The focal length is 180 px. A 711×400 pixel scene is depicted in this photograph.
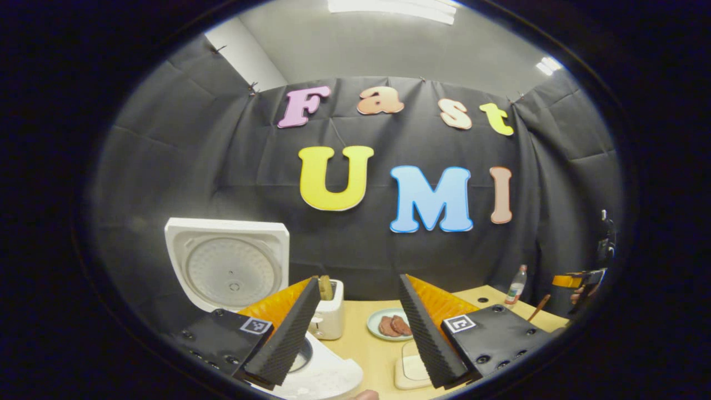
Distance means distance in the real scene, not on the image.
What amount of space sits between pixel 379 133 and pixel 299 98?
0.569 metres

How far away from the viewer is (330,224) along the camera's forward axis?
0.749 m

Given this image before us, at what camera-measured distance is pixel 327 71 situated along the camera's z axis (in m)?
1.769

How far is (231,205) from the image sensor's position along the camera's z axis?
0.775m

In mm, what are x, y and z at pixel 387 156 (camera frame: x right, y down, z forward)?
(140, -235, 758)

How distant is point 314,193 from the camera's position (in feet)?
2.508

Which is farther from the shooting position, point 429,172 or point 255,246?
point 429,172

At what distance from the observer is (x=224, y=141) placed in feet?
2.473

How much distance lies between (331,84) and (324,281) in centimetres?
117.3

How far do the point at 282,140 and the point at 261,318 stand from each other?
0.932 meters

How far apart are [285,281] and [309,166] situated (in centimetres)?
58.7

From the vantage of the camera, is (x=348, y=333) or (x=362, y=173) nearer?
(x=348, y=333)

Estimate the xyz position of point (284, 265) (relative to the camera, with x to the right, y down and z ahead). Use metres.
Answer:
(-0.156, 0.153, 0.340)

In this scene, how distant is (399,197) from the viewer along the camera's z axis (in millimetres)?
729

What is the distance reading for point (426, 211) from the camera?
0.712 metres

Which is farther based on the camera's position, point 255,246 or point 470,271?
point 470,271

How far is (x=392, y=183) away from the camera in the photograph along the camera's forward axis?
74.4 cm

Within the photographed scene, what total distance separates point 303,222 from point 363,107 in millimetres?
725

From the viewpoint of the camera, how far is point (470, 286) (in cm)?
67.5

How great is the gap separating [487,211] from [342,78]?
47.53 inches

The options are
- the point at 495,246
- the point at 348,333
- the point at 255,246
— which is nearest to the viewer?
the point at 255,246

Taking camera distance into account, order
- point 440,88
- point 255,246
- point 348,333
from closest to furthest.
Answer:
point 255,246 < point 348,333 < point 440,88

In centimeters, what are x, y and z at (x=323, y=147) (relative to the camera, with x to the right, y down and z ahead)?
(-15.4, -29.7, 78.3)
